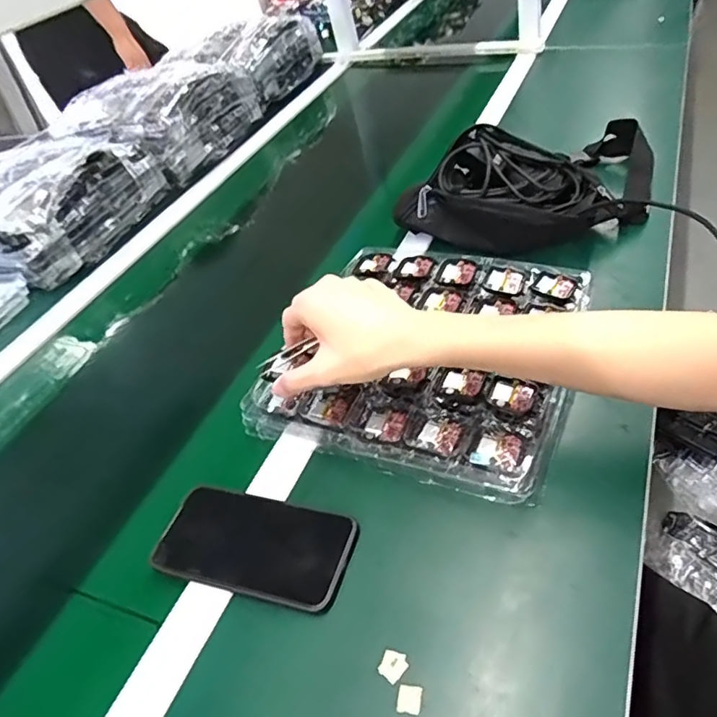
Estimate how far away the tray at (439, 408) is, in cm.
54.6
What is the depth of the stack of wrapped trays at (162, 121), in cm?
102.7
